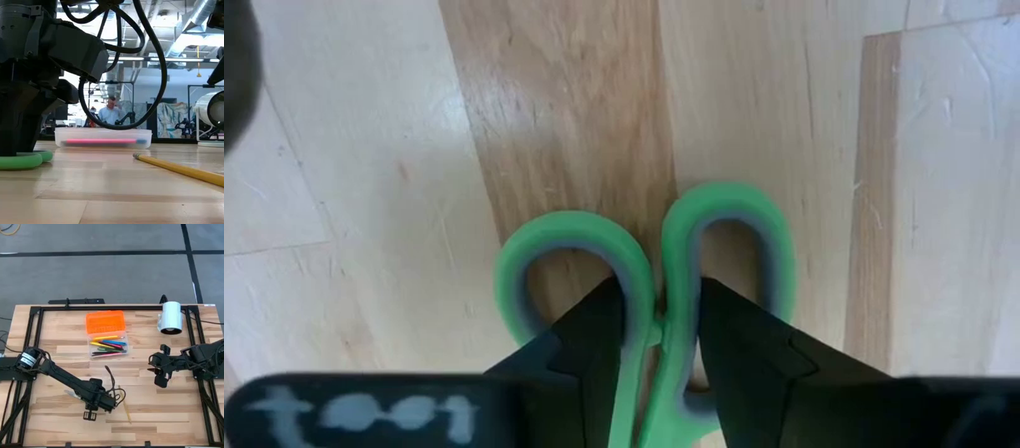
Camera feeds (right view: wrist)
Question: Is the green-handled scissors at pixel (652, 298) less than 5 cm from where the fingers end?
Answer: yes

